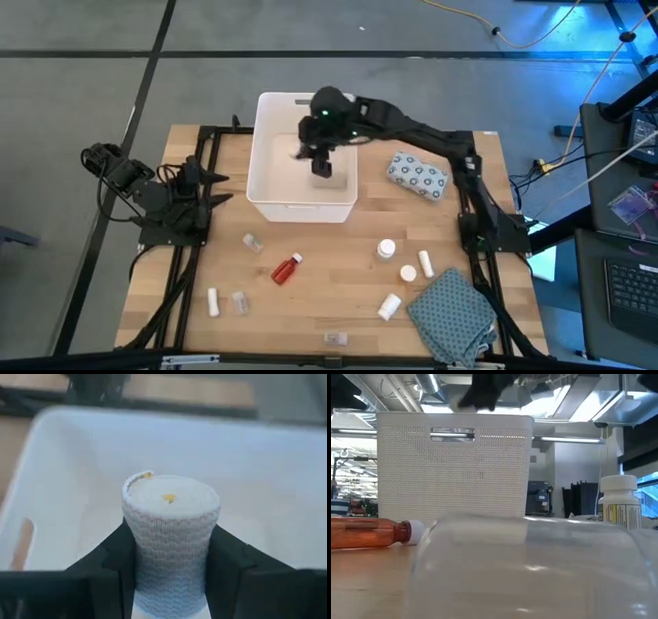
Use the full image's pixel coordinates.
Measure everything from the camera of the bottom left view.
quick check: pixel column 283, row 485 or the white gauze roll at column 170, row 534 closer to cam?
The white gauze roll at column 170, row 534 is nearer.
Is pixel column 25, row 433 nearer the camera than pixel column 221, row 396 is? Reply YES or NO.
YES
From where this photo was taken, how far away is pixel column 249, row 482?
Depth: 31.8 centimetres.
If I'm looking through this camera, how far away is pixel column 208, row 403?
I'd estimate 54.8 centimetres.
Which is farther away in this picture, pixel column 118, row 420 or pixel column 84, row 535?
Pixel column 84, row 535 is more distant.
